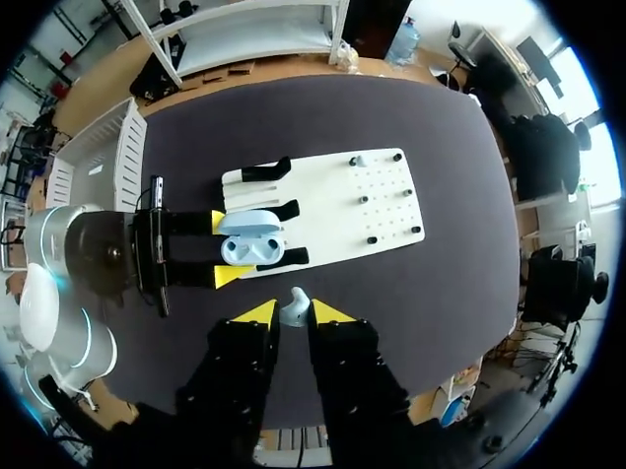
Of the spot at 337,241 and the spot at 193,90, which lies nearer to the camera?
=> the spot at 337,241
Tell which is farther away: the spot at 448,112 or the spot at 156,274.
=> the spot at 448,112
Do you think the spot at 156,232 or the spot at 281,261 is closer to the camera?
=> the spot at 156,232
